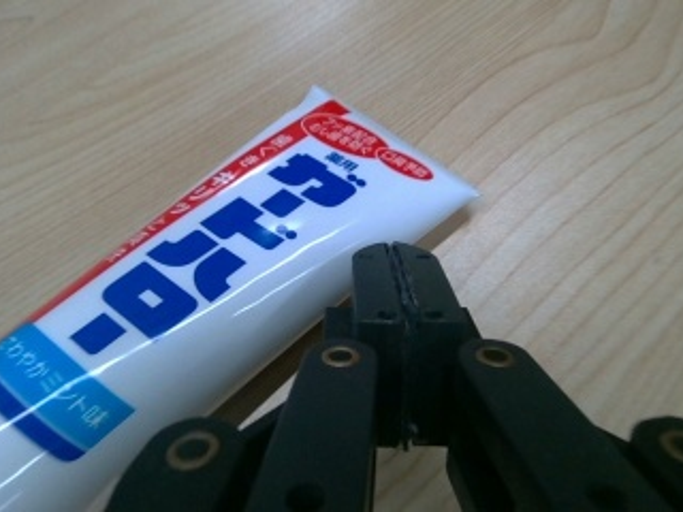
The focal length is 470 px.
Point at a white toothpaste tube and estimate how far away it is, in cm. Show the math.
Location: (210, 289)
Endpoints: (109, 257), (222, 399)
Size in the image = sqrt((222 - 109)^2 + (399 - 257)^2) = 181 px
Actual size: about 4.0 cm
Distance = focal length * actual size / size in the image = 470 * 4.0 / 181 = 10.4 cm
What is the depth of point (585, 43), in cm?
15.3
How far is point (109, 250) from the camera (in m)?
0.14
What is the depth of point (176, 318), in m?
0.10
